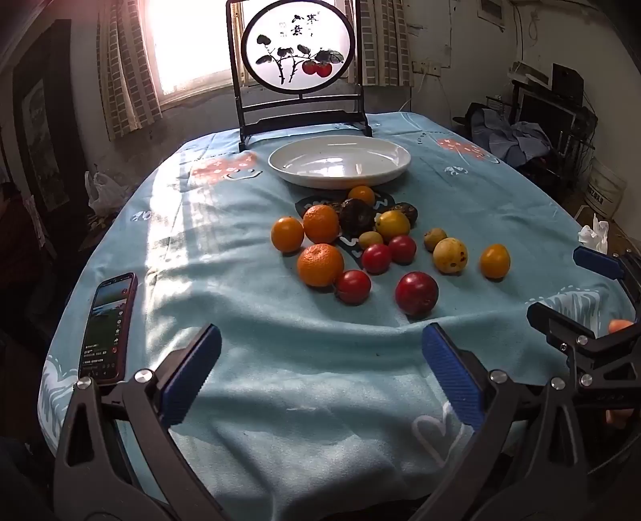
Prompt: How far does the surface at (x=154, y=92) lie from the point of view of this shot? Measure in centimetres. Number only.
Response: 81.2

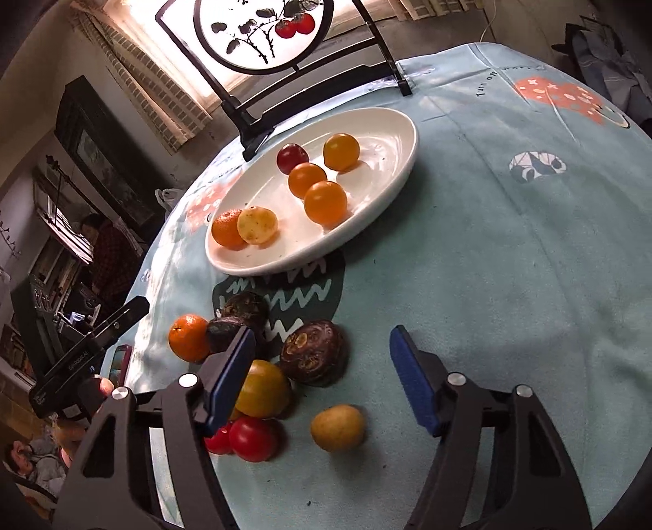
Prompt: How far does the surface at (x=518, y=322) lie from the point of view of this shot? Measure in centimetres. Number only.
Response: 9.9

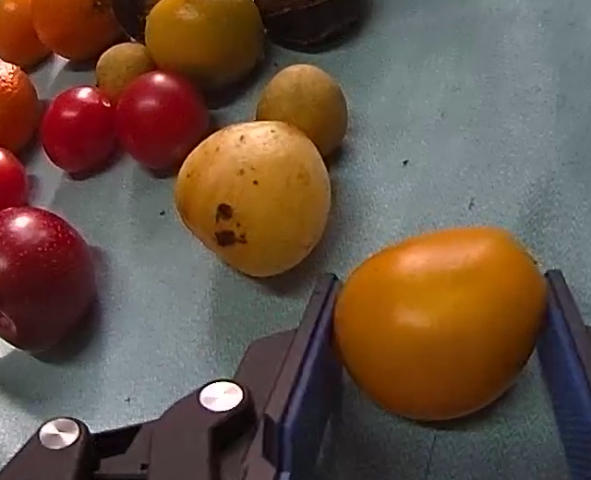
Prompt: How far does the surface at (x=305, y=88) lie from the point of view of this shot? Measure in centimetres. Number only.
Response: 15.1

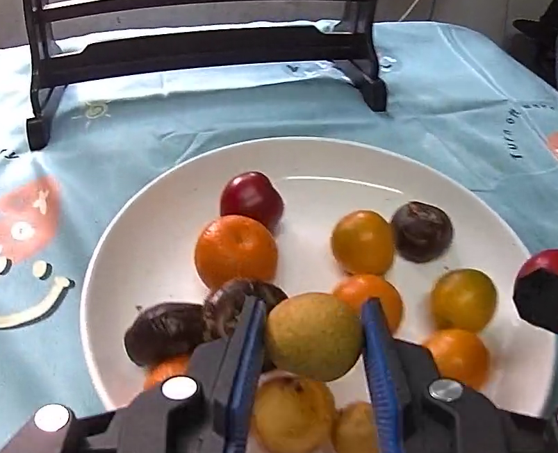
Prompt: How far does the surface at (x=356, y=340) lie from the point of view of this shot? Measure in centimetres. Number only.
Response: 11.3

